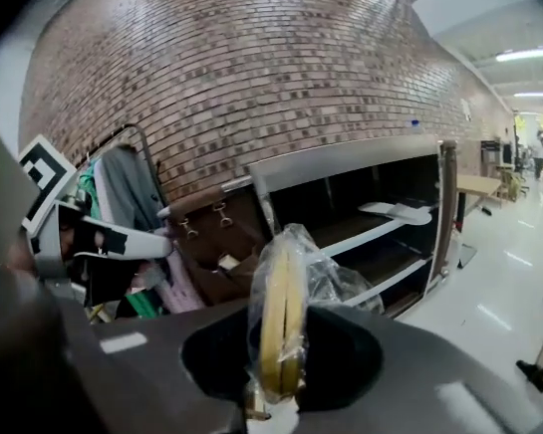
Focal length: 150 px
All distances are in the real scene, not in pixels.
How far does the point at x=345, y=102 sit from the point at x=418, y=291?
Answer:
132.9 cm
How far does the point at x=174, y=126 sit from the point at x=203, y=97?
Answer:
23.6 cm
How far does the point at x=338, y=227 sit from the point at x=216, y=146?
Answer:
76.8 cm
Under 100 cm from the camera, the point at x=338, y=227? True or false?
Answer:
true
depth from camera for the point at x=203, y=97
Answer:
71.6 cm
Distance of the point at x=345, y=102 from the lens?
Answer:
78.1 cm
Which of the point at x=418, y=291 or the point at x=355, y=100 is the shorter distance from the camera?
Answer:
the point at x=418, y=291
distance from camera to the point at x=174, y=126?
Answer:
74.4 cm
